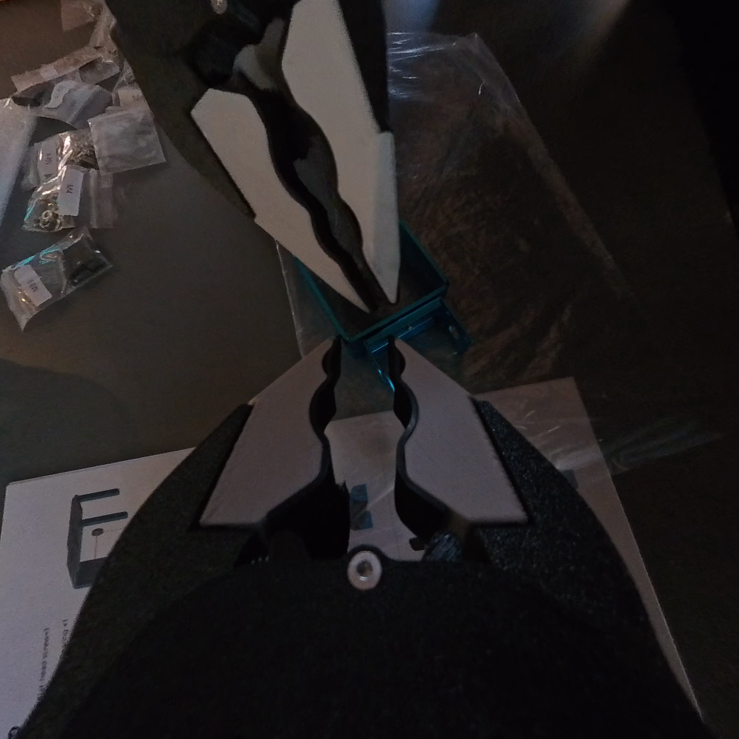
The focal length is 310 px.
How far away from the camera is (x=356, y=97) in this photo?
0.104 meters

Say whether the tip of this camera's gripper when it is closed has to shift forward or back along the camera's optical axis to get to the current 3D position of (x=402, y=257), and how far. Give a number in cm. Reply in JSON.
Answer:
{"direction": "forward", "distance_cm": 2.0}

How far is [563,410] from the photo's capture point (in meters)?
0.150

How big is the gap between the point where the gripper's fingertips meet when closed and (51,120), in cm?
29.5

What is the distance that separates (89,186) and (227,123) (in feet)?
0.503

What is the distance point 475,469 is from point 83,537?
0.607ft

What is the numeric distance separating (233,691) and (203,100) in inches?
6.44

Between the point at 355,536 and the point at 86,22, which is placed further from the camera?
the point at 86,22

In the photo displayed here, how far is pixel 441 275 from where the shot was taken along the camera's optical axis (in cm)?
14.0

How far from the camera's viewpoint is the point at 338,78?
0.102m

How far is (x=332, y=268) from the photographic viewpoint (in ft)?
0.441

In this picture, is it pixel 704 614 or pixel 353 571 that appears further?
pixel 704 614

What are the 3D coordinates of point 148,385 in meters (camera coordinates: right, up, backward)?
(-0.119, -0.008, -0.167)

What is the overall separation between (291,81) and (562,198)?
160mm

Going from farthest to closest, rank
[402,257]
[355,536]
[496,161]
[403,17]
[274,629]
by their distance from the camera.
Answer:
1. [403,17]
2. [496,161]
3. [402,257]
4. [355,536]
5. [274,629]

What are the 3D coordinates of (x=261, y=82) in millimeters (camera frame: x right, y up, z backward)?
(-43, 114, -123)

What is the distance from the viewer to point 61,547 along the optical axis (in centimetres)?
14.6

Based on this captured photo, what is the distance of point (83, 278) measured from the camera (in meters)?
0.186

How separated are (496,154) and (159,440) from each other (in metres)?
0.256

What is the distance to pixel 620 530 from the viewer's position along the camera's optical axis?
5.29 inches

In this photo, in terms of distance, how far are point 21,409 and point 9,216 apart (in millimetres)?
137

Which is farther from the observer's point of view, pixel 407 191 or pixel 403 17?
pixel 403 17

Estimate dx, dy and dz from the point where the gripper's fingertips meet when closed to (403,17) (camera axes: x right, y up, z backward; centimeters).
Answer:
(2.5, 25.1, -8.2)

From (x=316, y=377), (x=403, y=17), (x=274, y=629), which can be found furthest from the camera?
(x=403, y=17)

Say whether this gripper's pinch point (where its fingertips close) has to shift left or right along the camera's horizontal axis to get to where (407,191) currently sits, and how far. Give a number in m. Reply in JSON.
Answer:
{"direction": "right", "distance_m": 0.023}

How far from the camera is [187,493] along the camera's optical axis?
0.221ft

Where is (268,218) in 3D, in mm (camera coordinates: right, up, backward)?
(-42, 63, -129)
